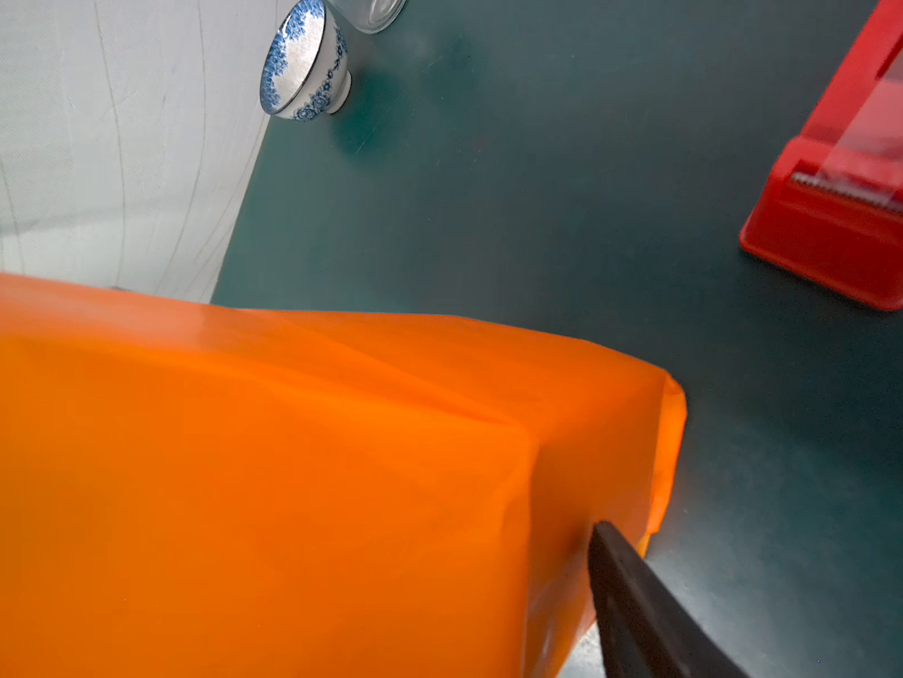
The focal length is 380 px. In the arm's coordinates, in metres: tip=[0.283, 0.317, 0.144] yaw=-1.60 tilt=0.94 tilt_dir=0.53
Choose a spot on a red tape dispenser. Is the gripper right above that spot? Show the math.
Red tape dispenser: at (881, 185)
Going straight down, the gripper lands at: (616, 494)
Offset right in the image ≈ 0.103 m
Offset up in the image ≈ 0.088 m
Image right, in the arm's axes = (cos(yaw), sin(yaw)) = (cos(-1.60), sin(-1.60)) = (-0.029, -1.000)
Image up, in the arm's axes = (-sin(yaw), cos(yaw)) = (1.000, -0.029)
Move = offset right × image right + offset up × image up = 0.103 × (-0.029, -1.000) + 0.088 × (1.000, -0.029) = (0.085, -0.106) m
Target = tip + move = (0.283, 0.317) + (0.085, -0.106) = (0.368, 0.211) m
Length of the move = √(0.085² + (-0.106)²) = 0.136 m
Lined up (within 0.02 m)? 0.136 ≥ 0.02, so no
